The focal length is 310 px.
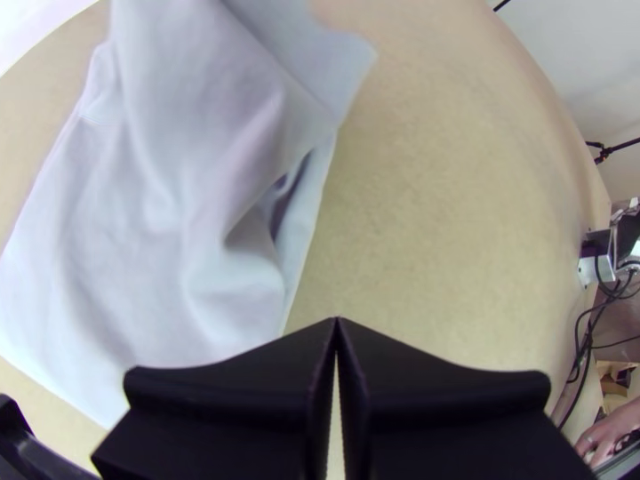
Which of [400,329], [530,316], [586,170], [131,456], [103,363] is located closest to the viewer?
[131,456]

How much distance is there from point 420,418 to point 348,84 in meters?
0.269

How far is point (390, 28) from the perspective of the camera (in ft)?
0.931

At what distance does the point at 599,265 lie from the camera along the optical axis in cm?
32.6

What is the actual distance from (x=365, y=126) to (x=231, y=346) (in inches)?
7.88

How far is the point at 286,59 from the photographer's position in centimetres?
23.3

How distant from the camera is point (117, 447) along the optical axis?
2.9cm

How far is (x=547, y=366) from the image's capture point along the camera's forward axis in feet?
0.980

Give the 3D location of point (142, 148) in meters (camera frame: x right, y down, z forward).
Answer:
(-0.115, -0.059, 0.169)

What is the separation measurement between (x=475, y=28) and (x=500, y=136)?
0.215 m

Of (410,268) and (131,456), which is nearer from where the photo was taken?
(131,456)

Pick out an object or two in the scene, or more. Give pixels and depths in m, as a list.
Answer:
- shirt (152,214): 0.173 m

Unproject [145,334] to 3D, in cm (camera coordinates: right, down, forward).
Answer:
(-11.2, 5.9, 16.6)

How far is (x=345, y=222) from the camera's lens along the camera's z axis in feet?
0.749

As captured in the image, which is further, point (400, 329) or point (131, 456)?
point (400, 329)

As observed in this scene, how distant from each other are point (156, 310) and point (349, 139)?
193mm

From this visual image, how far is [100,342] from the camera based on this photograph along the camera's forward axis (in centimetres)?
15.7

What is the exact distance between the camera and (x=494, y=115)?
0.321 metres
